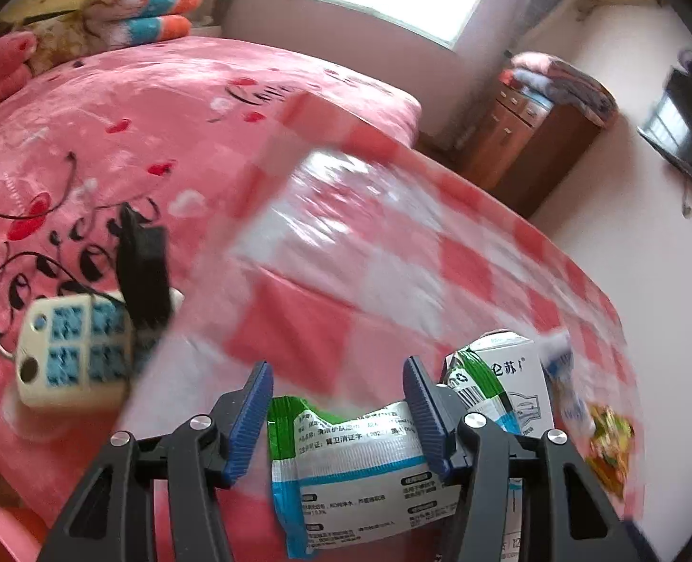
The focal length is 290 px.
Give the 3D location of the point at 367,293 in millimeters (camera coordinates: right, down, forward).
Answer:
(13, 7, 175)

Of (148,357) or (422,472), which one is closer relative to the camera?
(422,472)

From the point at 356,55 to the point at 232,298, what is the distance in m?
2.472

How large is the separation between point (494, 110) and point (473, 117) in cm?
35.9

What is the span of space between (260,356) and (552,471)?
12.4cm

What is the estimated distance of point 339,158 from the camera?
257 mm

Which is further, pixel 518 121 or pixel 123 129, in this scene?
pixel 518 121

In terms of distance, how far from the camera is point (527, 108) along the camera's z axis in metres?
1.122

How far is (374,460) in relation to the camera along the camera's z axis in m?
0.080

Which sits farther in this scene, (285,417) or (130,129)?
(130,129)

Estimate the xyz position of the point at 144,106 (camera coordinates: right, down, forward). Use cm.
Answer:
(-42.0, -37.6, 42.2)

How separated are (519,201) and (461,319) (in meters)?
1.478

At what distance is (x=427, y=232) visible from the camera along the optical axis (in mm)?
239

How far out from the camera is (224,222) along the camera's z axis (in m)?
0.194

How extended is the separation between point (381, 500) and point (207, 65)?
107.5cm

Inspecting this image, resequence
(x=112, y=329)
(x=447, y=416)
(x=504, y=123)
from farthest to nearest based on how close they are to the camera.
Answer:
(x=504, y=123) → (x=112, y=329) → (x=447, y=416)

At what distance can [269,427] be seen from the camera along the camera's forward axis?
10.6 cm

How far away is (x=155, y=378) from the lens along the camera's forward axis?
10.4 cm

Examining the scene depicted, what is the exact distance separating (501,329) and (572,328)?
0.494 feet

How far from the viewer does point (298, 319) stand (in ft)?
0.484

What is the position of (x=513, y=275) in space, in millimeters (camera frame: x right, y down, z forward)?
(168, -7, 259)

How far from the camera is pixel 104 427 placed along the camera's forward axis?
139 mm

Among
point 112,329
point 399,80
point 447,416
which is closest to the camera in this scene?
point 447,416
